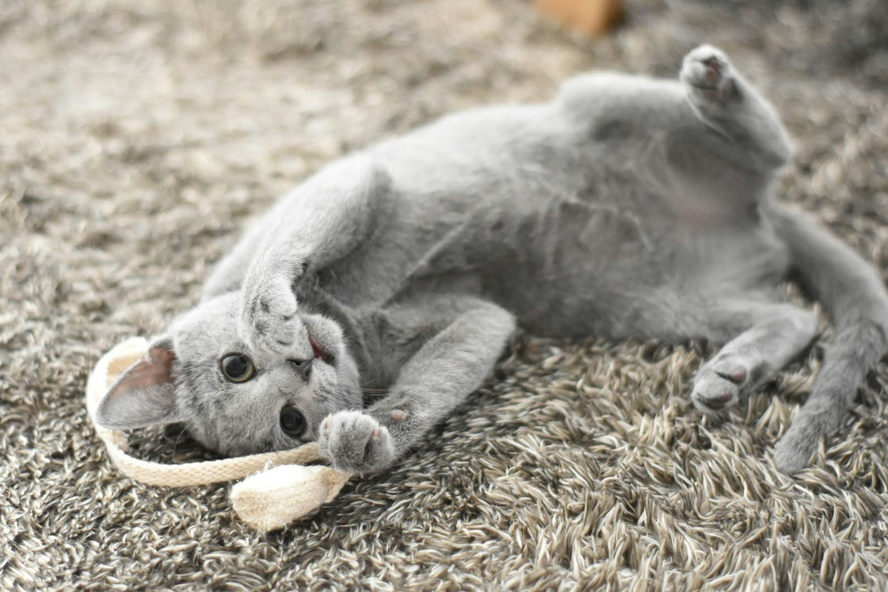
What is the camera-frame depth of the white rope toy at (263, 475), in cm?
77.8
